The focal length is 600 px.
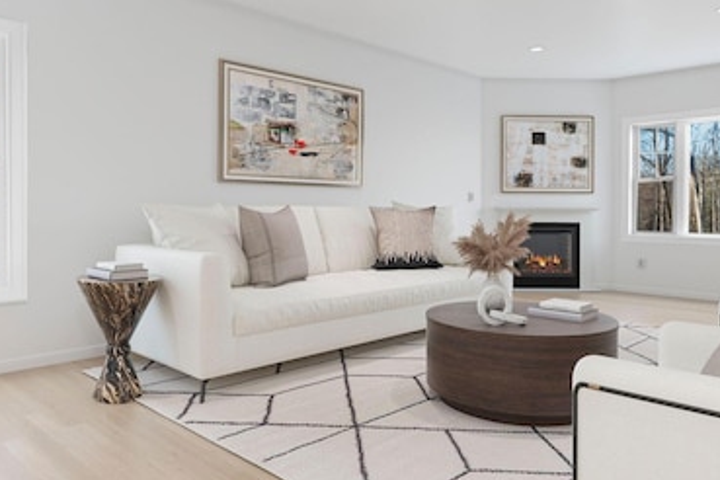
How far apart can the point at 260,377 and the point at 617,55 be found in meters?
4.85

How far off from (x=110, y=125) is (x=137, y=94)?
0.30 meters

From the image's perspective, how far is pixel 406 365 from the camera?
3738 mm

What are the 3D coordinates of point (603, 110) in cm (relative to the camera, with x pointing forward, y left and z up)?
(729, -287, 155)

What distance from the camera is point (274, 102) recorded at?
4812mm

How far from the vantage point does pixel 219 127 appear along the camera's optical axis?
4420 mm

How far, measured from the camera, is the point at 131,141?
12.8 feet

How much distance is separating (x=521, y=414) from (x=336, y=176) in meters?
3.12

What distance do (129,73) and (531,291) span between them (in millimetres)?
5037

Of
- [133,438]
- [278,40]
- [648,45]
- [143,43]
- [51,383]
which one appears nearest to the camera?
[133,438]

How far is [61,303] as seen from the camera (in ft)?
11.9

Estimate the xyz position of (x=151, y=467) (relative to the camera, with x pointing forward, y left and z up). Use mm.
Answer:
(2249, 788, -849)

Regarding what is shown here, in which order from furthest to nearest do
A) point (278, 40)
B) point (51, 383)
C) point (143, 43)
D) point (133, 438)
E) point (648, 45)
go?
point (648, 45) → point (278, 40) → point (143, 43) → point (51, 383) → point (133, 438)

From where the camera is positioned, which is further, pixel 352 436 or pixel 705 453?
pixel 352 436

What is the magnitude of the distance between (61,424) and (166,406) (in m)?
0.47

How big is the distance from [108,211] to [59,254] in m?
0.41

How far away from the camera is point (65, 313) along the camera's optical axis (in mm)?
3639

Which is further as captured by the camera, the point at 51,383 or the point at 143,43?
the point at 143,43

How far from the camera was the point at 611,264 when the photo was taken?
24.3 feet

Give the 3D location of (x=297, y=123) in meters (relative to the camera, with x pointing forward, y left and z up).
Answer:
(5.01, 0.54, 0.98)

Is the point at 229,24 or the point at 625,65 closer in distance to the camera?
the point at 229,24

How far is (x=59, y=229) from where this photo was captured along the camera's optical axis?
3583mm

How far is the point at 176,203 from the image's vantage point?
4.17m
